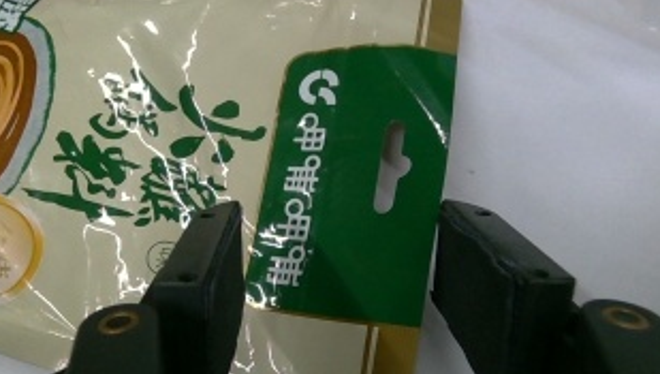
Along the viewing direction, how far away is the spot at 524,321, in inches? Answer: 2.8 inches
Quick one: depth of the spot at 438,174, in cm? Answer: 11.1 centimetres
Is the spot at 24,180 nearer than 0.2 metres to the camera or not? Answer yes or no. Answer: yes
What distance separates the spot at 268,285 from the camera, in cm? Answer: 11.8 centimetres
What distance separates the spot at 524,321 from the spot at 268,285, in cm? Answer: 6.5 centimetres
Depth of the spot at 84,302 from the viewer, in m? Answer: 0.122 metres
